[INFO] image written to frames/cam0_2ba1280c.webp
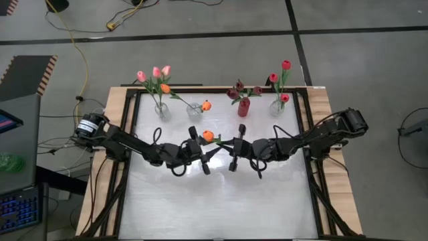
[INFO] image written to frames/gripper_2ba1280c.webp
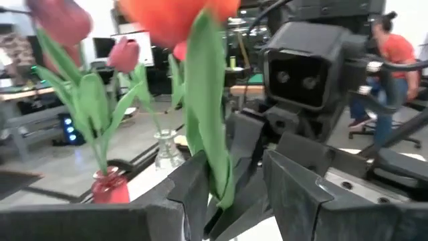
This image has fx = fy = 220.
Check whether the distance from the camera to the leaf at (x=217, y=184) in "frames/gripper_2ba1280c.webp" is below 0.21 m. Yes.
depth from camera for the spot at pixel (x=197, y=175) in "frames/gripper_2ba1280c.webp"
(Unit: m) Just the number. 0.08
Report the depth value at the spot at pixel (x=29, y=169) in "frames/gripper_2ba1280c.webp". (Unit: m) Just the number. 2.49
